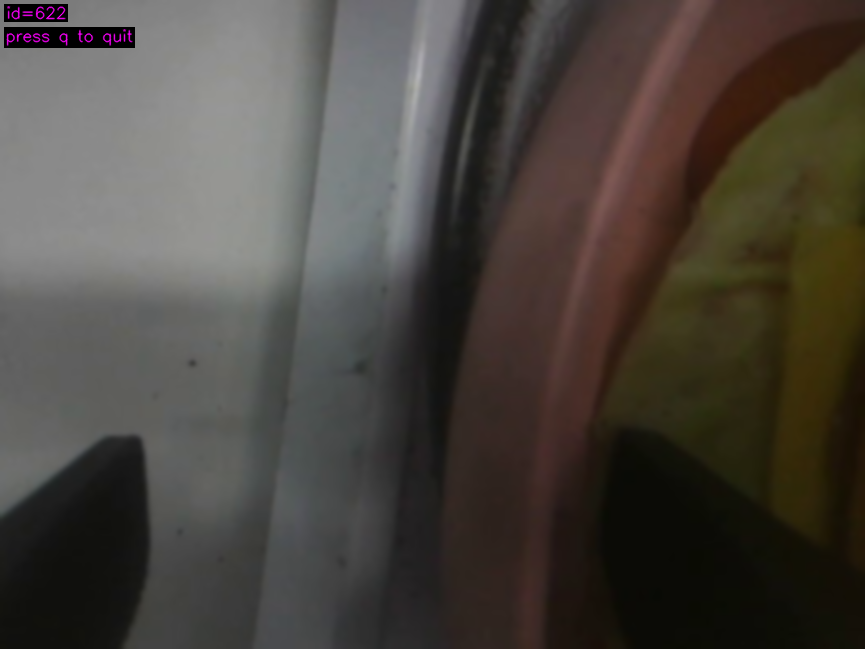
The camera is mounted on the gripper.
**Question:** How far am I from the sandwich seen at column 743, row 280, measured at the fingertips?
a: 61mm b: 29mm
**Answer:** a: 61mm

